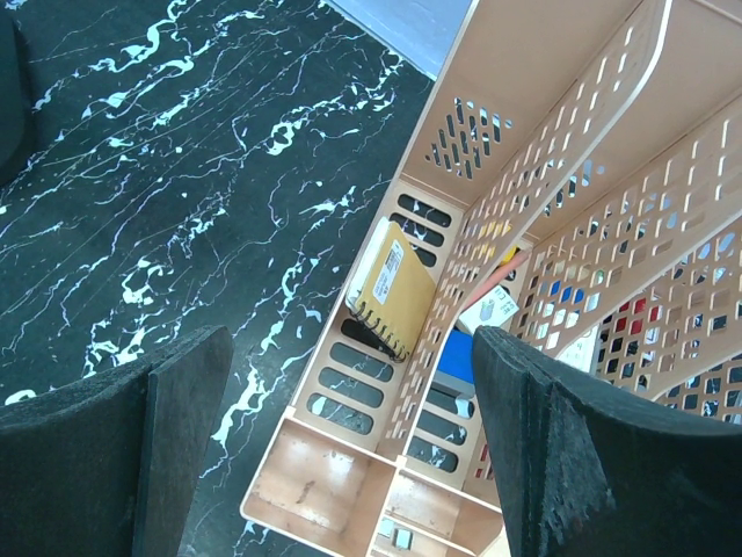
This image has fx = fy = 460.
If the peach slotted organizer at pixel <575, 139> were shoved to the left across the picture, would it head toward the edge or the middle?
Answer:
the middle
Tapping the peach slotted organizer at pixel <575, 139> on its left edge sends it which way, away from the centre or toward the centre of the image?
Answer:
away from the centre
